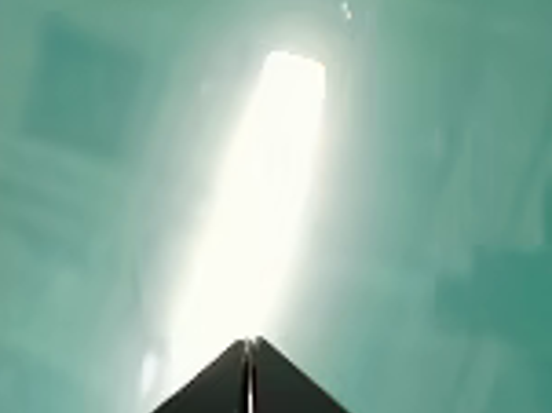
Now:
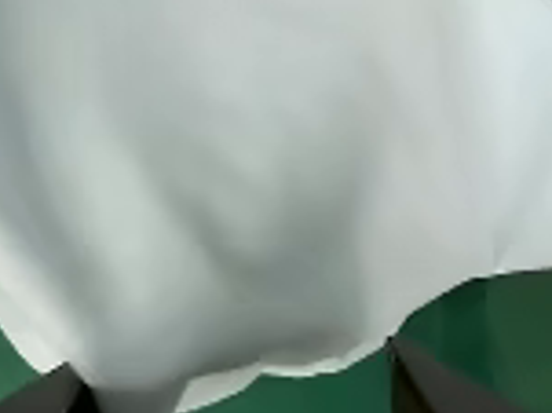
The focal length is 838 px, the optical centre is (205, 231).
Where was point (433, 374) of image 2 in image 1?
on the gripper
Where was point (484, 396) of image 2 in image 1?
on the gripper
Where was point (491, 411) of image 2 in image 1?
on the gripper
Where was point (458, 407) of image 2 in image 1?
on the gripper
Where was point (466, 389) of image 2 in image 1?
on the gripper
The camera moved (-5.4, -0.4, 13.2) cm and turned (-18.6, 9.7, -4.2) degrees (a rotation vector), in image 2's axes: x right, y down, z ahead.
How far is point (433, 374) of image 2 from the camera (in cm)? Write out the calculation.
Match in image 1: it moves with the camera, so can't triangulate
Depth by eye ≈ 14.3 cm
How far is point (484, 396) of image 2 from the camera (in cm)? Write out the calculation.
Match in image 1: it moves with the camera, so can't triangulate
Depth by eye ≈ 13.3 cm
